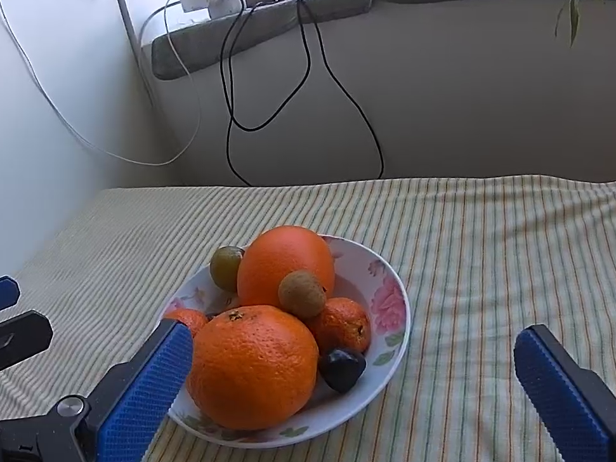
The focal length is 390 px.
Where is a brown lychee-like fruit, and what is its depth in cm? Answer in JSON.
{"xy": [302, 294], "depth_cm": 21.0}
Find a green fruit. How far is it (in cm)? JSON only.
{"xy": [226, 267], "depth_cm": 27.4}
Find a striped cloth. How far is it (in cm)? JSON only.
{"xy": [539, 270], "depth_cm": 27.3}
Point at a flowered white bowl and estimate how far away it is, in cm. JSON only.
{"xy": [390, 303], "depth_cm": 24.6}
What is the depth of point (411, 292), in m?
0.29
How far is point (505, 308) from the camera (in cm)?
25.2
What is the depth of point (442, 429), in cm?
19.0
